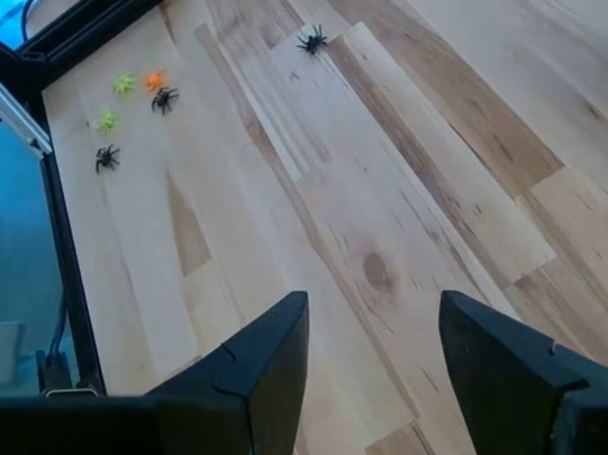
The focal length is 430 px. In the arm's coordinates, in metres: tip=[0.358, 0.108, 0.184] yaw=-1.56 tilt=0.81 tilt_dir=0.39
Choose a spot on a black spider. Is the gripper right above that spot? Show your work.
Black spider: pixel (310, 45)
Where the gripper would land: (463, 364)
Offset right in the image ≈ -0.115 m
Offset up in the image ≈ 0.302 m
Image right, in the arm's axes = (cos(yaw), sin(yaw)) = (cos(-1.56), sin(-1.56)) = (0.011, -1.000)
Image up, in the arm's axes = (-sin(yaw), cos(yaw)) = (1.000, 0.011)
Move = offset right * image right + offset up * image up = -0.115 * (0.011, -1.000) + 0.302 * (1.000, 0.011) = (0.301, 0.118) m
Goal = tip + move = (0.358, 0.108) + (0.301, 0.118) = (0.659, 0.226) m
Distance to move = sqrt(0.301^2 + 0.118^2) = 0.323 m
Lined up (within 0.02 m)? 0.323 >= 0.02, so no
